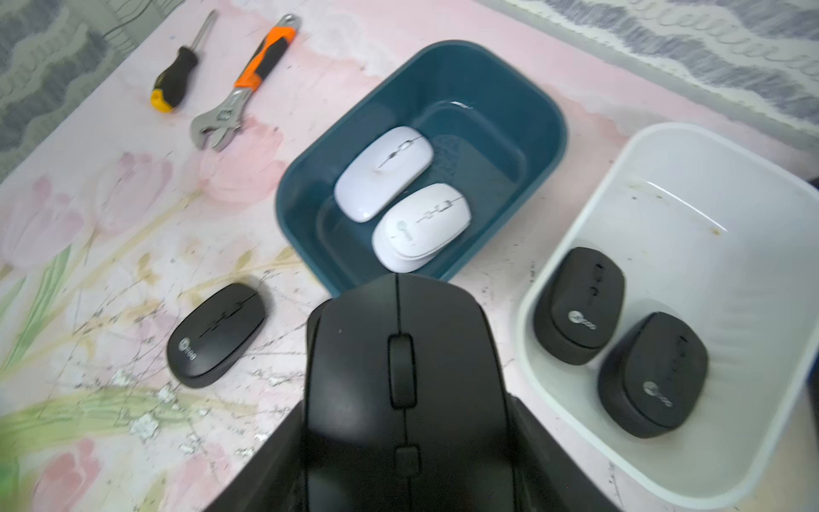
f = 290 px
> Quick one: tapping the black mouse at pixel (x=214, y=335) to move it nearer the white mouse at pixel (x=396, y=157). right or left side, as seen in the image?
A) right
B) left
B
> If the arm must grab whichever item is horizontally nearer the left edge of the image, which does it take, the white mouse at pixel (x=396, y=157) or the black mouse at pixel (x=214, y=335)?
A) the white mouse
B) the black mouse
B
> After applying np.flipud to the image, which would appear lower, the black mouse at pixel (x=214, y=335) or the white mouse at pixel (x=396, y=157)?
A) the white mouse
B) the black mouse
A
